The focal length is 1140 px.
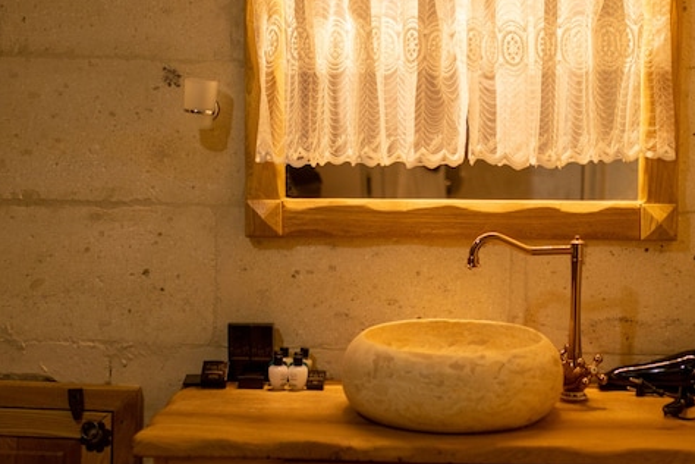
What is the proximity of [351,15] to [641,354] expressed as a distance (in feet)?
3.55

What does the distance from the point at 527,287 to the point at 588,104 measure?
18.6 inches

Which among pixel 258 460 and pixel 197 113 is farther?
pixel 197 113

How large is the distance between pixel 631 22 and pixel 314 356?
111cm

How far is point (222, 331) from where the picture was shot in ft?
9.39

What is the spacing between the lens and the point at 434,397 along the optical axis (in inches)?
90.6

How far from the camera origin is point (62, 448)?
2.89 meters

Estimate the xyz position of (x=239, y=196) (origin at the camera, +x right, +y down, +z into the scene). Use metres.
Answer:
(-0.26, -0.09, 2.83)

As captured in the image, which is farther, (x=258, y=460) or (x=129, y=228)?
(x=129, y=228)

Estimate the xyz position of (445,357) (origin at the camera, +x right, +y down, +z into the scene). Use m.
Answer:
(0.20, 0.25, 2.29)

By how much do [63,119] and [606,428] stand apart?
149cm

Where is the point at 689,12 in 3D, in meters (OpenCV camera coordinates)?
(0.82, -0.52, 2.68)

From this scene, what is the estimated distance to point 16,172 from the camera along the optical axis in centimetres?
287

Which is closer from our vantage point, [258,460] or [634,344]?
[258,460]

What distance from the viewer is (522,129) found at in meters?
2.64

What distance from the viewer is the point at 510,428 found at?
2.36m

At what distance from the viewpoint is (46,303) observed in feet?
9.51

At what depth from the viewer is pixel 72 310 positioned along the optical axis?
289 centimetres

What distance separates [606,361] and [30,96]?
5.11ft

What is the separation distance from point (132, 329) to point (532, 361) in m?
1.07

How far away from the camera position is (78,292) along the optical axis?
2888 mm
